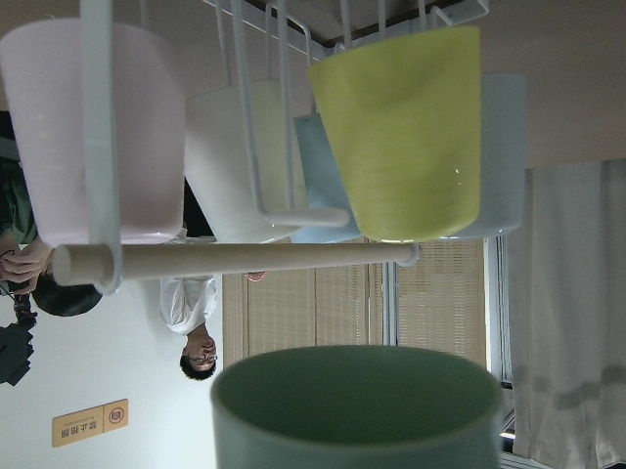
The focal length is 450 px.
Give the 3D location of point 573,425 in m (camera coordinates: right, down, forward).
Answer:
(0.795, 0.577, 1.384)

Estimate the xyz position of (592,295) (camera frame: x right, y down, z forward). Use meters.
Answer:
(0.832, 0.174, 1.354)

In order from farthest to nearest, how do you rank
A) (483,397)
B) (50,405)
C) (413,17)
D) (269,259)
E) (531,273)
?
(50,405) > (531,273) > (413,17) > (269,259) > (483,397)

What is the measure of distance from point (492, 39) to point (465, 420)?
32.2 cm

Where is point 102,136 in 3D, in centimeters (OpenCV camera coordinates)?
(-7.0, -3.3, 15.0)

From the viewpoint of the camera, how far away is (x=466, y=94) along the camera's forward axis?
0.188 metres

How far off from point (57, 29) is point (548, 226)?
1493 millimetres

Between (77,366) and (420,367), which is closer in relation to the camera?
(420,367)

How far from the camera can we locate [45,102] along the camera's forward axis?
0.171m

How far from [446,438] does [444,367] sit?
0.049m

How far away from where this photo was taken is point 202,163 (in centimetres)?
24.0

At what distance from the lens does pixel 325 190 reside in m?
0.296

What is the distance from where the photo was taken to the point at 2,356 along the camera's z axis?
1.010 metres

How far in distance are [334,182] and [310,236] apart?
1.73 inches

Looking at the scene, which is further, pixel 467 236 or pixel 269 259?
pixel 467 236

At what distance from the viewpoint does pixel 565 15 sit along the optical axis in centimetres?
32.3

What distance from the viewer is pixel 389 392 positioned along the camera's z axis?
0.542 ft

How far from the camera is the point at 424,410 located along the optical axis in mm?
157

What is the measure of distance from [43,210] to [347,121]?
0.421 feet

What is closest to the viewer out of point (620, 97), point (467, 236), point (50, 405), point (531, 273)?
point (467, 236)

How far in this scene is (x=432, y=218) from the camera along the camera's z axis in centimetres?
19.4

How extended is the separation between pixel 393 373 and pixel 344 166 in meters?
0.091

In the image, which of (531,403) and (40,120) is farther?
(531,403)
